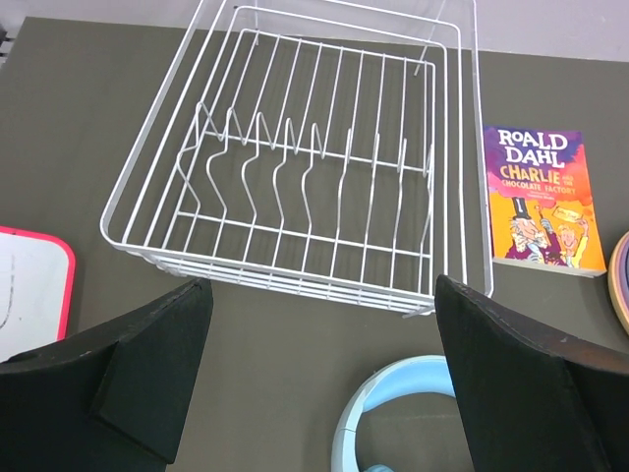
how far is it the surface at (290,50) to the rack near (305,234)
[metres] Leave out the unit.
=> 0.296
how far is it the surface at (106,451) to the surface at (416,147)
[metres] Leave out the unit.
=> 0.476
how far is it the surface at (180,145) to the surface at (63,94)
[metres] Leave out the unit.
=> 0.170
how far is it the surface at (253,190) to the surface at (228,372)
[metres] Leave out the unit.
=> 0.199
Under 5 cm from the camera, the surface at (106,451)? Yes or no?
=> no
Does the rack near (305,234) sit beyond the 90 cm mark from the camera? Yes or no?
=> no
